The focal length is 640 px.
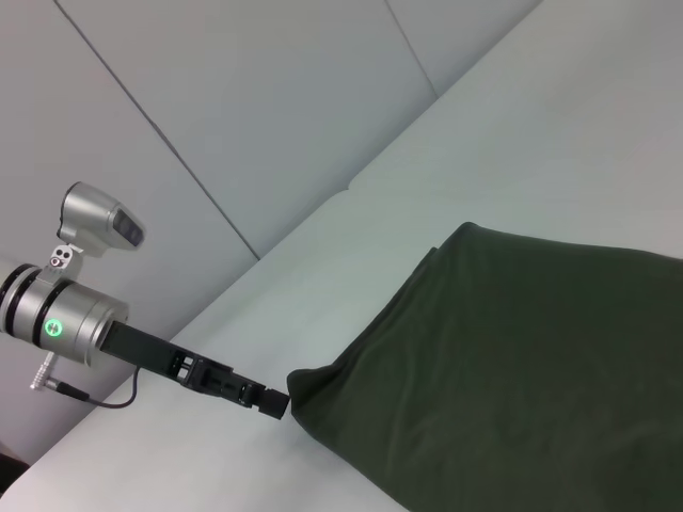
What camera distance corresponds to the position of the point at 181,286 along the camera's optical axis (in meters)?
0.88

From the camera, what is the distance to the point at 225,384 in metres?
0.48

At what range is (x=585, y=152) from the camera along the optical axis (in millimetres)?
629

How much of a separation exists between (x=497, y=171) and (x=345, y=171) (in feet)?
1.05

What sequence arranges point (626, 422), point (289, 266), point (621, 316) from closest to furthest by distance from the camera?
point (626, 422), point (621, 316), point (289, 266)

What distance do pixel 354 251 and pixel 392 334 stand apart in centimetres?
21.3

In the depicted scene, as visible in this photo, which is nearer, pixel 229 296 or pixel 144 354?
pixel 144 354

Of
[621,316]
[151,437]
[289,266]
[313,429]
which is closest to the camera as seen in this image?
[621,316]

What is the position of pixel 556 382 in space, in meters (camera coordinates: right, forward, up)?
(0.134, 0.418, -0.080)

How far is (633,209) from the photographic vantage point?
516mm

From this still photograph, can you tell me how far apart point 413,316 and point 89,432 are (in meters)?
0.46

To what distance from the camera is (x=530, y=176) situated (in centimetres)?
65.3

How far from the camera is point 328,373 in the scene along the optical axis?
568mm

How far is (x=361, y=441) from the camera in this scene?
0.48 meters

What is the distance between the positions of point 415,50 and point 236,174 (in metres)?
0.34

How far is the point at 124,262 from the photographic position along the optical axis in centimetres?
84.1

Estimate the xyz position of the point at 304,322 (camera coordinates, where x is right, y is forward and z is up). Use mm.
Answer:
(-46, 685, -68)

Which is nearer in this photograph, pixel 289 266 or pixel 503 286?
pixel 503 286

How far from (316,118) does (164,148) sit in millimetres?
222

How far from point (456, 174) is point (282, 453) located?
0.39 meters

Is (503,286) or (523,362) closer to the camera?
(523,362)

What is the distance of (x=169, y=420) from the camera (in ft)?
2.25

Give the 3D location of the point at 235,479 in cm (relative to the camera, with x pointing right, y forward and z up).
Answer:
(-9.3, 53.7, -18.3)
